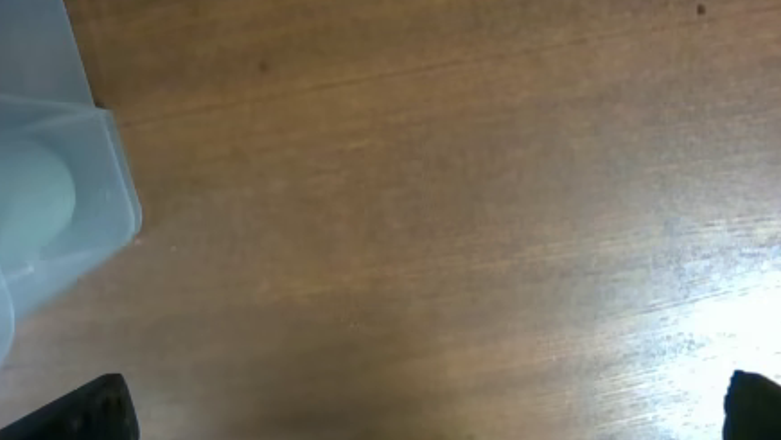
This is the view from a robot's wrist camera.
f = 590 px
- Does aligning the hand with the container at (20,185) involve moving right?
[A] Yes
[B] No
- B
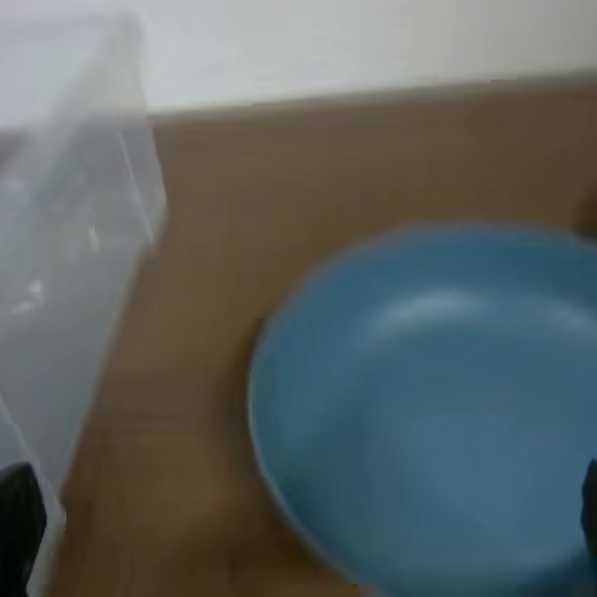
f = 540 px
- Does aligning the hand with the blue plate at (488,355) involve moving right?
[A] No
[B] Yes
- B
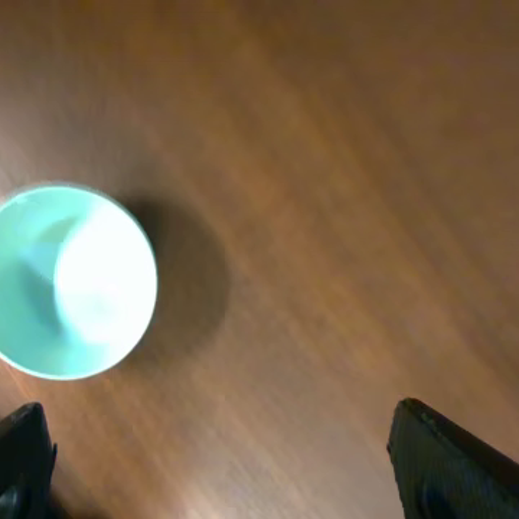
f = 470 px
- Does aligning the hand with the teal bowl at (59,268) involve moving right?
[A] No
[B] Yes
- A
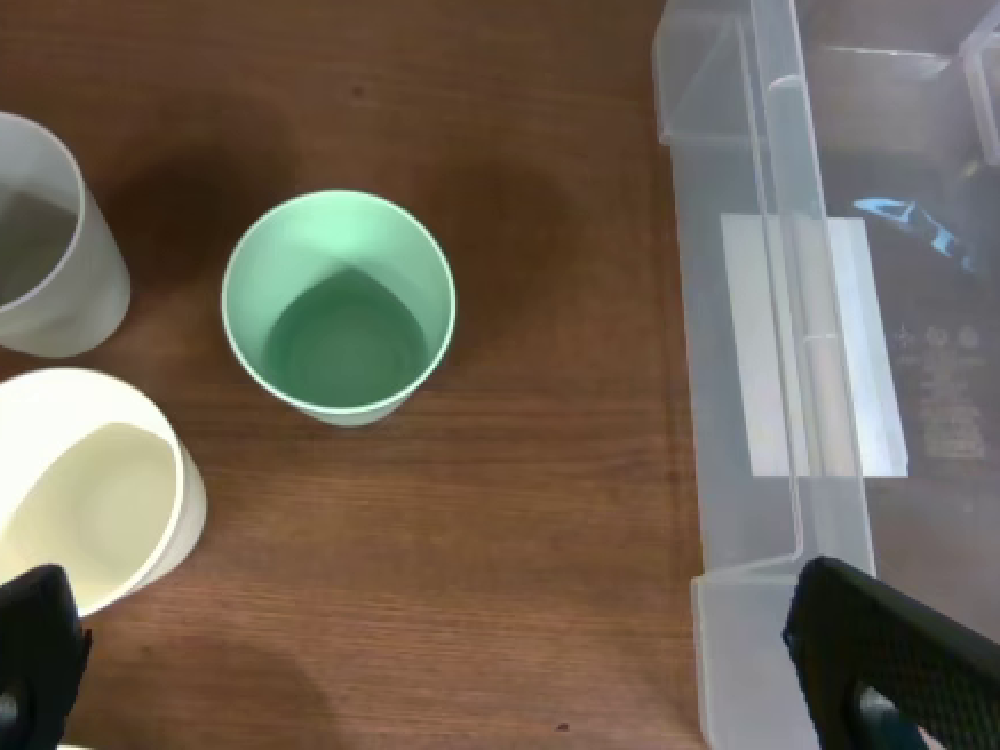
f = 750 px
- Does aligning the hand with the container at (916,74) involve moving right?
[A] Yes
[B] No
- A
